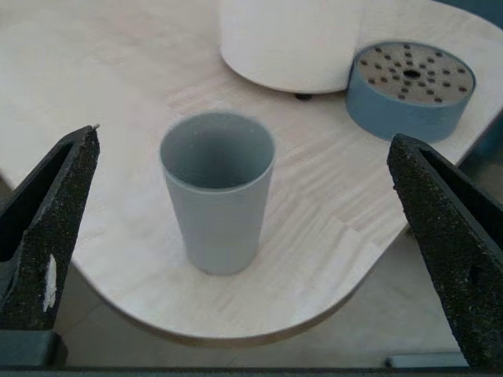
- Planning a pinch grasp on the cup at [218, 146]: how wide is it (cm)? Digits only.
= 6.7
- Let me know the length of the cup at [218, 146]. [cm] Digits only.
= 12.9
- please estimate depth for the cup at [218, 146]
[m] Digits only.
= 0.318
